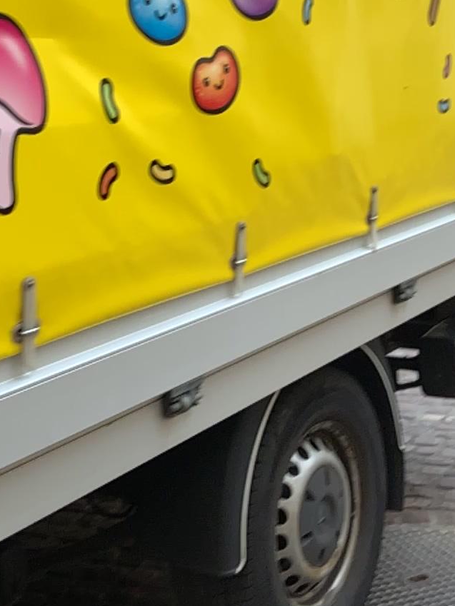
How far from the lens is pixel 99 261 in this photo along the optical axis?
183cm

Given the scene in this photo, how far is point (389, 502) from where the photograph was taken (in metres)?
3.14

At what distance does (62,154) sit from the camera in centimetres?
173

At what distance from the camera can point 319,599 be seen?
2669mm

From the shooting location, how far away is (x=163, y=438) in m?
2.04

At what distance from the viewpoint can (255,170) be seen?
7.27 feet

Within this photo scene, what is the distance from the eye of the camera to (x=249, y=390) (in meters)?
2.30

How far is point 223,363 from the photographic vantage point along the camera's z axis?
2181 mm

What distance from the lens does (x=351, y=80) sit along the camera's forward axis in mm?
2534
